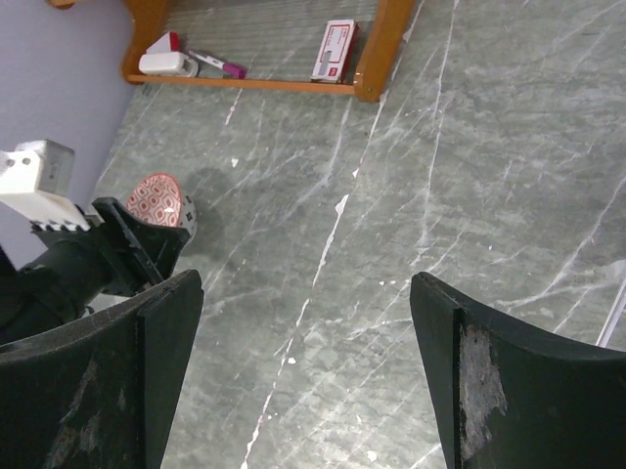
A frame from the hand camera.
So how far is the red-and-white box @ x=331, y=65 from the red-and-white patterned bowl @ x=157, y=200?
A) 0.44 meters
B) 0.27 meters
B) 0.27 meters
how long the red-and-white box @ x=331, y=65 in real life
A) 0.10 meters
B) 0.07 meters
B) 0.07 meters
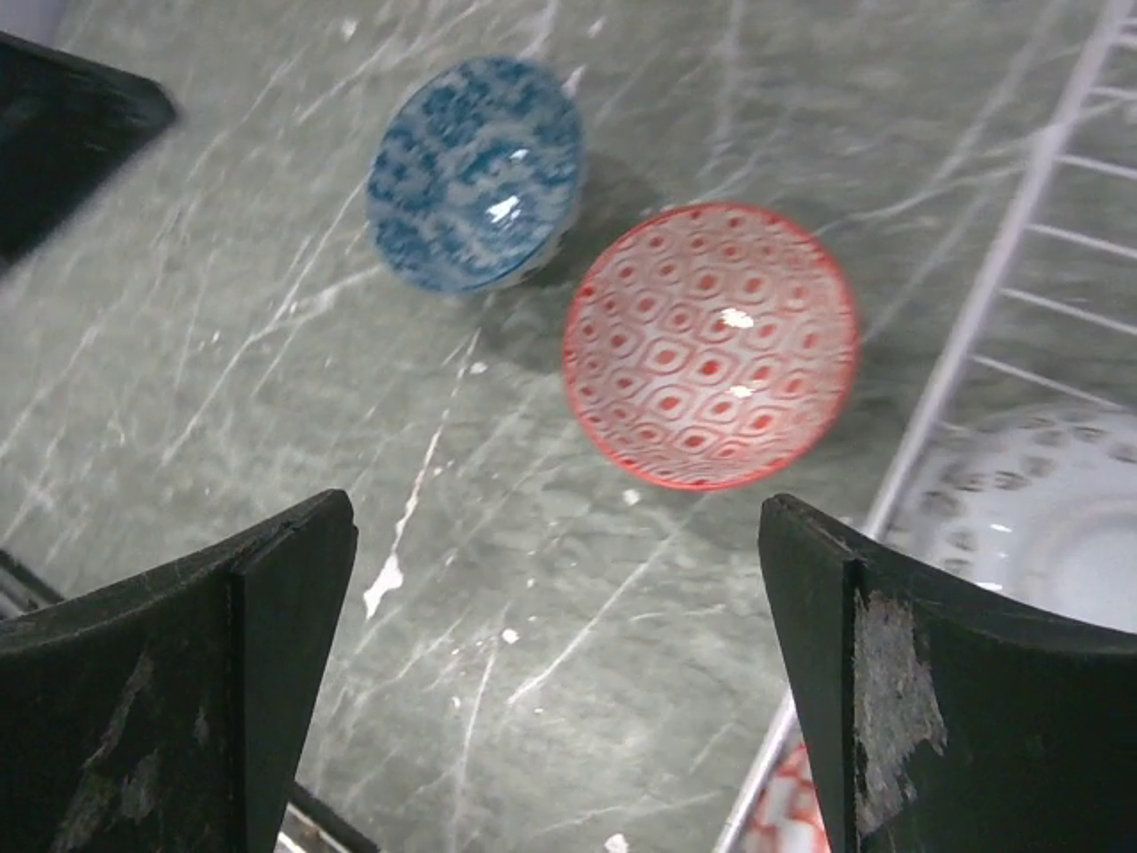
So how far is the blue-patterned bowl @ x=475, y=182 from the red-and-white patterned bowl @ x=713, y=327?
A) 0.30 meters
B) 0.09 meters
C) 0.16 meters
C) 0.16 meters
